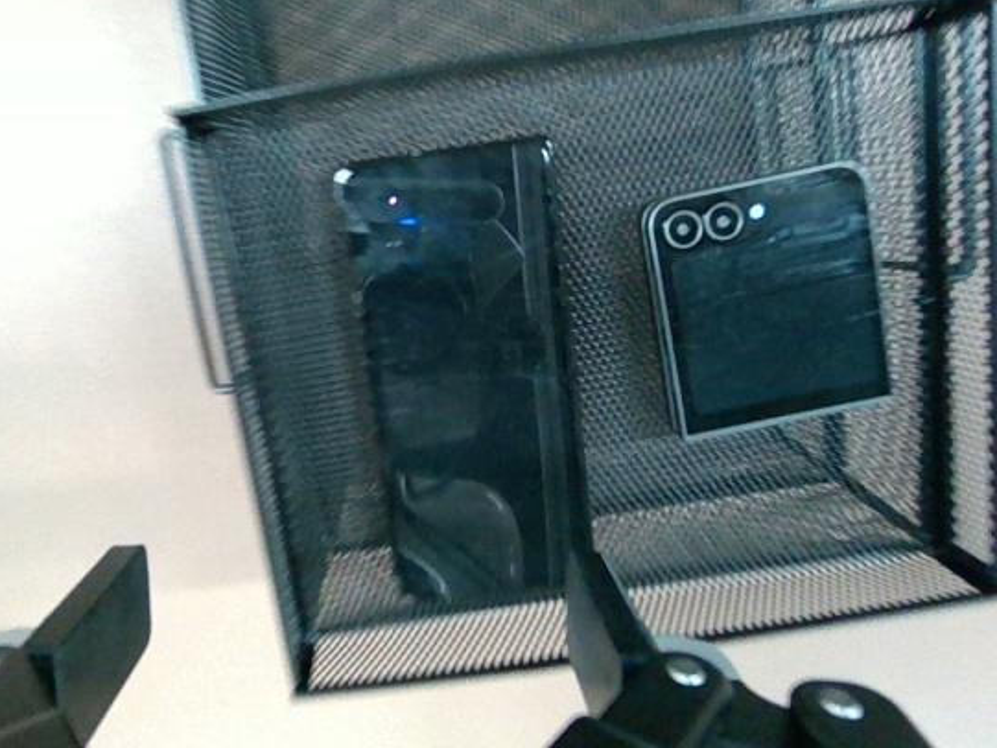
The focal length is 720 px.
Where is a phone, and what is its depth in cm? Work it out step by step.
Pixel: (762, 264)
Edges: (750, 180), (786, 419)
Apparent span = sqrt((786 - 750)^2 + (419 - 180)^2) = 242 px
Real span ≈ 8.1 cm
Distance from the camera = focal length * real span / apparent span = 720 * 8.1 / 242 = 24.1 cm
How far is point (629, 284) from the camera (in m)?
0.245
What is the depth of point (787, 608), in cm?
24.5
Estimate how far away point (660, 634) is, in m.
0.242
